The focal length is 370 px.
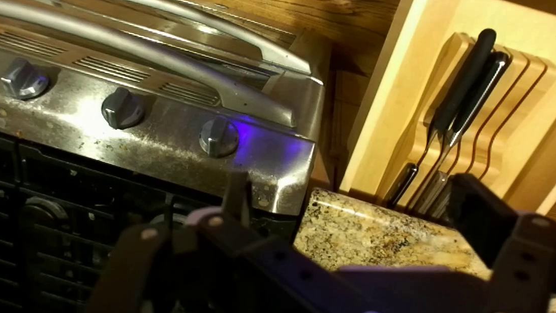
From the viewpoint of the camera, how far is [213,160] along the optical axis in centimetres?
46.2

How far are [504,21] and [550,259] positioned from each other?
51.1 cm

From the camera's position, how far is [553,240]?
0.346 feet

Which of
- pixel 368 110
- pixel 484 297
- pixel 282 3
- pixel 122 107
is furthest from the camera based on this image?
pixel 282 3

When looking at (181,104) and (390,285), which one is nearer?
(390,285)

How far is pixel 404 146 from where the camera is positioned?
1.877 ft

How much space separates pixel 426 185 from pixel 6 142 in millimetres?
596

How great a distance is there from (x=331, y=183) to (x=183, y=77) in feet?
0.936

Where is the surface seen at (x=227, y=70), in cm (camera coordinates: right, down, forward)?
(-9.3, -15.9, 68.2)

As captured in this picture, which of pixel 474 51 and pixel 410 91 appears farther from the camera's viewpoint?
pixel 410 91

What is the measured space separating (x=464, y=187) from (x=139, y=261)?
12.2 centimetres

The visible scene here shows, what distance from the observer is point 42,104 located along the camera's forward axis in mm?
474

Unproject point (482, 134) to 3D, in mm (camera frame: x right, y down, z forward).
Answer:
(302, -33, 544)

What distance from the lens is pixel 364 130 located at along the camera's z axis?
516mm

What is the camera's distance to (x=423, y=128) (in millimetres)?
547

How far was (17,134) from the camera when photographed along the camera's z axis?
486 millimetres

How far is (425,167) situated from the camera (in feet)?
1.822

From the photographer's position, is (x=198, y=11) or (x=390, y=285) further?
(x=198, y=11)

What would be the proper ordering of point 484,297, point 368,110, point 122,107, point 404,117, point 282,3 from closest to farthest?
point 484,297 < point 122,107 < point 368,110 < point 404,117 < point 282,3

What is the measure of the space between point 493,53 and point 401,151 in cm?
18.5

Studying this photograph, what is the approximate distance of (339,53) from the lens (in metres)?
1.290

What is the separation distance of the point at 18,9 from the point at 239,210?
24.34 inches

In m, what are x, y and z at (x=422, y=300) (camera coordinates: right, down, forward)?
(0.034, 0.033, 0.085)
